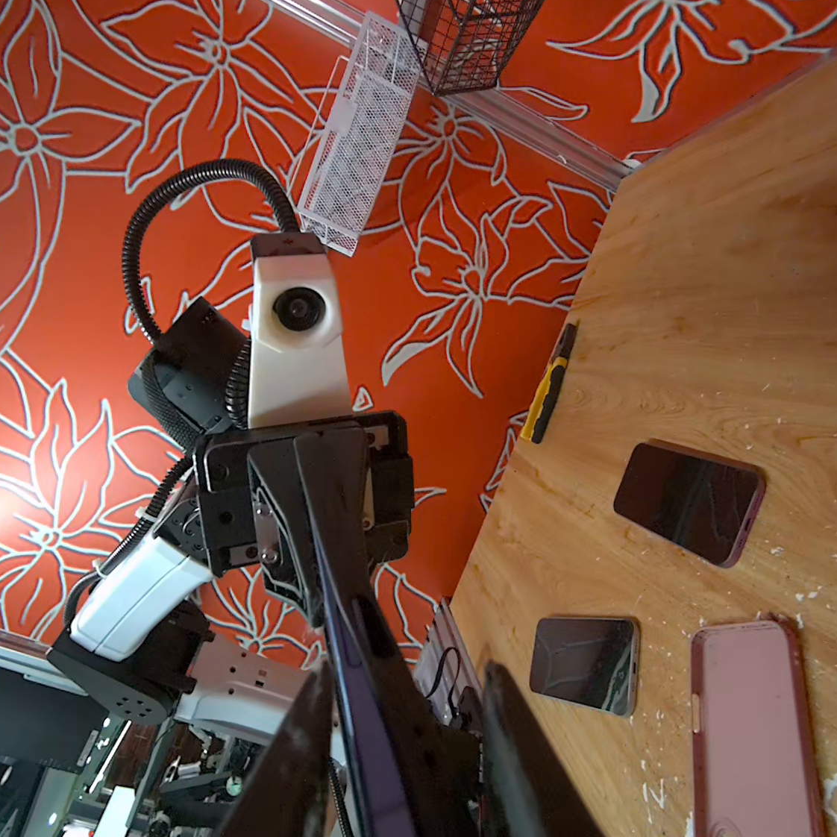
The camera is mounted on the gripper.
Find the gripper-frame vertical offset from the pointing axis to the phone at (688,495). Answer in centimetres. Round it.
Down 16 cm.
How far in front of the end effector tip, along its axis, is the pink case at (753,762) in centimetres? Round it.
11 cm.
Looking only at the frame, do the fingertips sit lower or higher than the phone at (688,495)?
Lower.
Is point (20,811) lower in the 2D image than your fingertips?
Yes.
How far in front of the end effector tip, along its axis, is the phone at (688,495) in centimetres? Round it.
28 cm.
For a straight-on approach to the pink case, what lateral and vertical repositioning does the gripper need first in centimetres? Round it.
Right 21 cm and down 23 cm.
